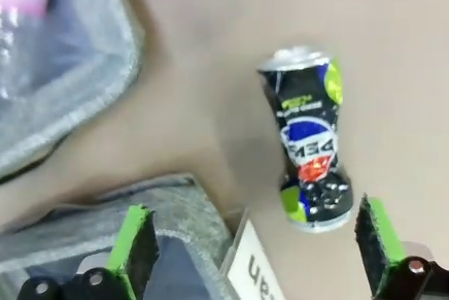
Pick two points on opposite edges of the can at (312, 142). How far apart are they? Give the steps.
True size ~ 14.0 cm
Edge pixels: (295, 48), (328, 230)
Size in the image = sqrt((328 - 295)**2 + (230 - 48)**2) = 185 px
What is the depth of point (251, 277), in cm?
28.2
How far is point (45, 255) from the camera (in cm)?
21.5
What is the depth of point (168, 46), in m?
0.274
